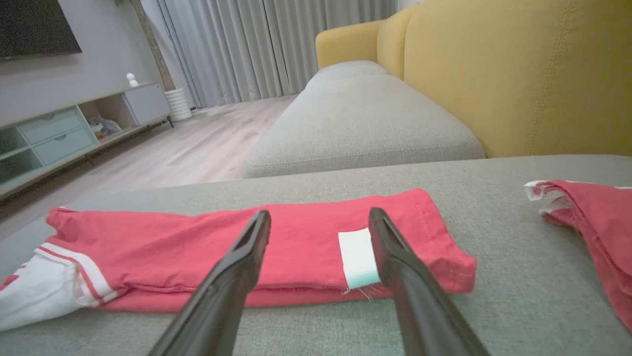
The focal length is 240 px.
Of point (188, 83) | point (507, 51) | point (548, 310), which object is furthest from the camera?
point (188, 83)

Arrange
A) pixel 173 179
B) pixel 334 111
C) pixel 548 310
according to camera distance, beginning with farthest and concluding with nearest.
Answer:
pixel 173 179 → pixel 334 111 → pixel 548 310

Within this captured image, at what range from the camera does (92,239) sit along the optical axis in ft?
0.831

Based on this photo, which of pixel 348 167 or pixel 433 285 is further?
pixel 348 167

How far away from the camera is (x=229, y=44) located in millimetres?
3228

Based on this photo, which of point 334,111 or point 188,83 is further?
point 188,83

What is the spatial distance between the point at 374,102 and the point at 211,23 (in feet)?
11.314

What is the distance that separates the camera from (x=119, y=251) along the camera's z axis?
0.226 m

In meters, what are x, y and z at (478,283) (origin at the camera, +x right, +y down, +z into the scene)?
(0.114, 0.061, 0.169)

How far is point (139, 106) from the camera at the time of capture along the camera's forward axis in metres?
2.313

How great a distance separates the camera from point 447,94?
73.2 cm

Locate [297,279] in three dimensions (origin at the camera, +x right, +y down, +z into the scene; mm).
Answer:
(-13, 59, 174)

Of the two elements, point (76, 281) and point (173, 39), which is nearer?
point (76, 281)

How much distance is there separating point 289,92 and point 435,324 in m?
3.786

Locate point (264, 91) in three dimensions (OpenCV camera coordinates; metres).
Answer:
(-0.749, -1.529, 3.507)

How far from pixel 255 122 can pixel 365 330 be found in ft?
7.977

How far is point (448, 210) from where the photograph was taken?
0.241 metres

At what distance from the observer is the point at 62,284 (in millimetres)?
191

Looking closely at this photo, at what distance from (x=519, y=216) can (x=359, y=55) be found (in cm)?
261.4

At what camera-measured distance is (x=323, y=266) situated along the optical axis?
0.600ft

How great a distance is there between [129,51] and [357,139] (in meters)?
3.340

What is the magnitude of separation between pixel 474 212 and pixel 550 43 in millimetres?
357

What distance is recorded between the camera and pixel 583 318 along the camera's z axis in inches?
5.45
